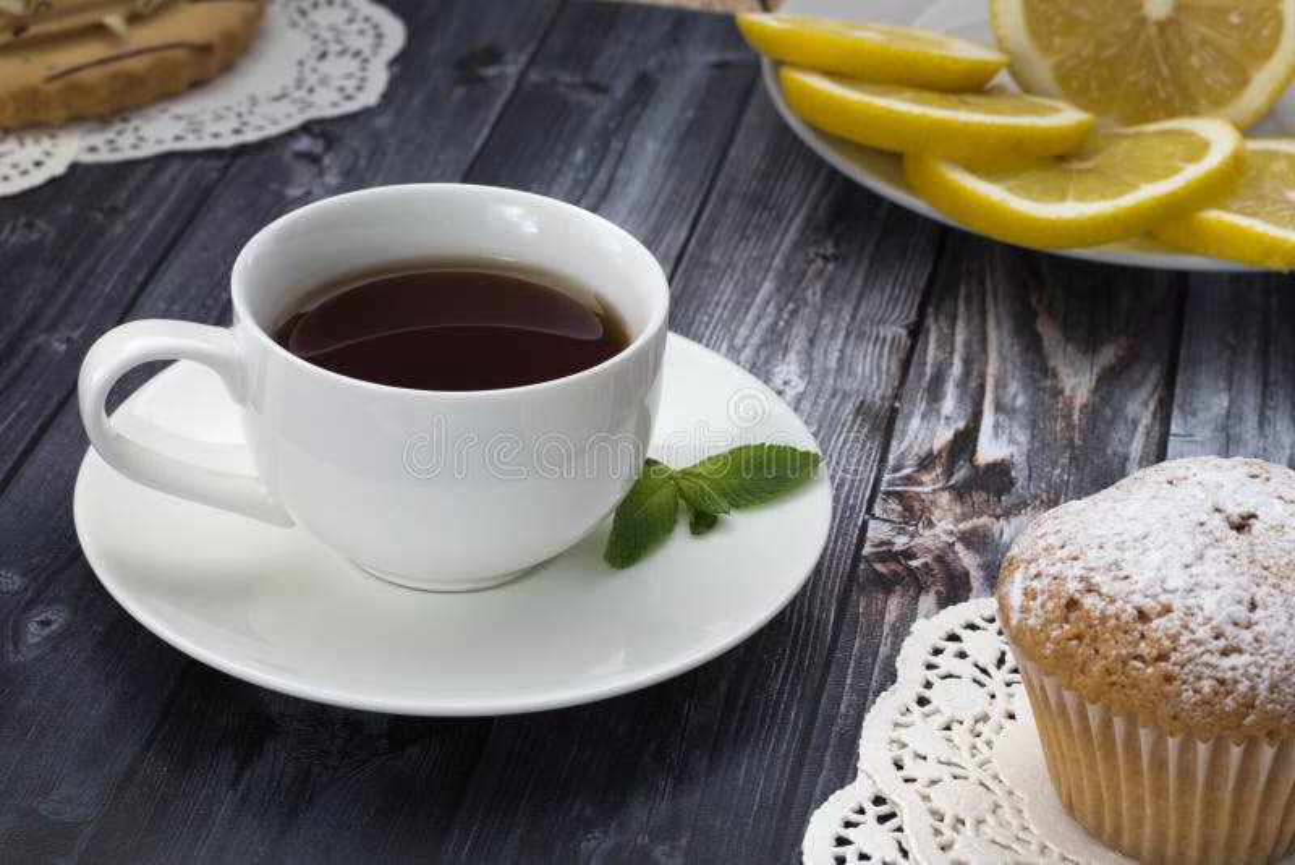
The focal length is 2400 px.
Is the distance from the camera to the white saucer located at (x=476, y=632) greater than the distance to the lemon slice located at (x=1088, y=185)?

no

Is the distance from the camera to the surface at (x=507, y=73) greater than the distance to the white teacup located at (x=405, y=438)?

yes

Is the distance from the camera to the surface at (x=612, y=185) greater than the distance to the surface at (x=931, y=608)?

yes

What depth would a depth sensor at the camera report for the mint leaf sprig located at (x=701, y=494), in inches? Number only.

18.2

